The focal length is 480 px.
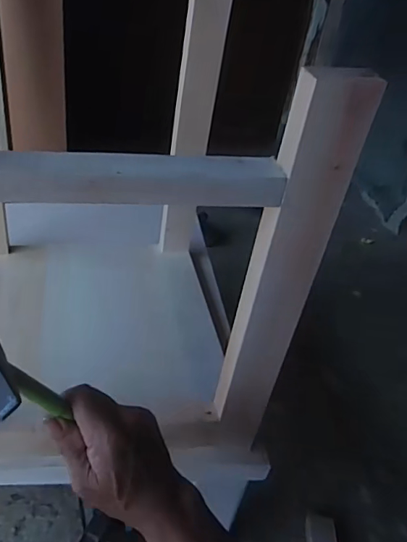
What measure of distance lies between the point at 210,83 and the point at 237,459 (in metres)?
0.540

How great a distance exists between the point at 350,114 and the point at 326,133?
2.1cm

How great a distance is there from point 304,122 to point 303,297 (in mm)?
180

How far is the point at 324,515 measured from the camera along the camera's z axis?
0.957 meters

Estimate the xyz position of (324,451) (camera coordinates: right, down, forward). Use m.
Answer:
(0.235, 0.369, 1.039)

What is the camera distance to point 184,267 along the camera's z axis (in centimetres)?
90.6

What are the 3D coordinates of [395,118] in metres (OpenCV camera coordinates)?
(0.652, -0.541, 1.810)

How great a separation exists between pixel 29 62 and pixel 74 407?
141.4 centimetres

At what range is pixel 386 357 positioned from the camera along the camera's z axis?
142.3 cm

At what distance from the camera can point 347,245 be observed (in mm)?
1742

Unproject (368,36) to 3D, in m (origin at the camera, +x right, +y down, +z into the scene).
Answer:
(0.584, -0.863, 1.866)

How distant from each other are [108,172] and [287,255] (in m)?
0.179

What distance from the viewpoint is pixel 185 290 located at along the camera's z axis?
2.815 ft

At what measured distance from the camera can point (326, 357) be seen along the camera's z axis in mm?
1119

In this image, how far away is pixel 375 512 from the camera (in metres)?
1.004

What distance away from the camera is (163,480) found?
411mm

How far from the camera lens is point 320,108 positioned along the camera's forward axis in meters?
0.370
